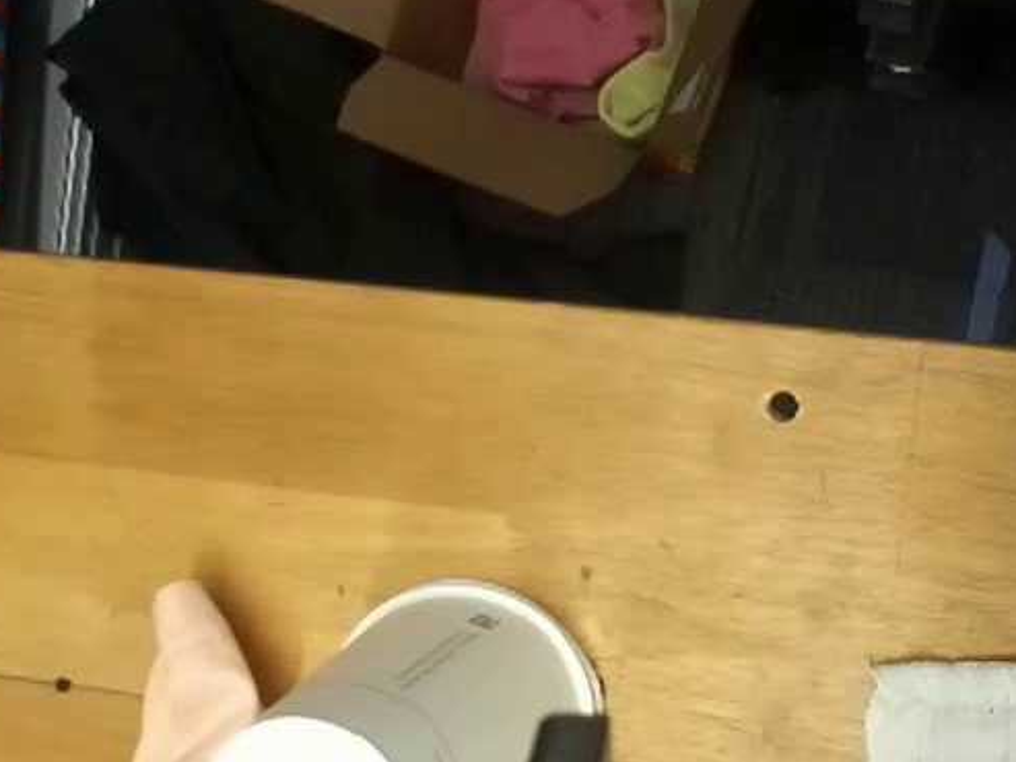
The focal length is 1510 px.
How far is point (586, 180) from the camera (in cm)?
118.7
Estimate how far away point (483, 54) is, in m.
1.190
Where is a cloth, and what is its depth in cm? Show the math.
Position in the image: (569, 19)
Edges: (478, 3), (658, 39)
Size in the image = √((658 − 478)² + (39 − 3)²) = 184 px
Real size ≈ 14.8 cm
Depth = focal length × real size / size in the image = 1510 × 14.8 / 184 = 121.5 cm
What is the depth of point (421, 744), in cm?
39.5
